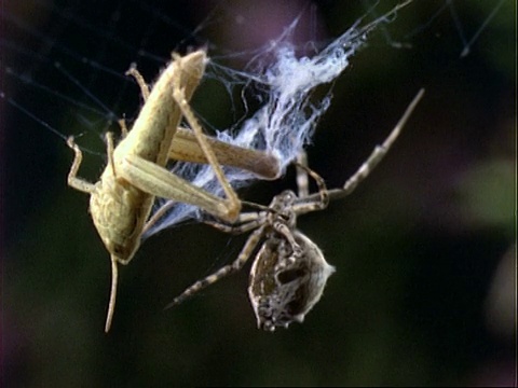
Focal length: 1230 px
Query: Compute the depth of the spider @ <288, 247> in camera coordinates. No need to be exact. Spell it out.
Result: sixteen centimetres
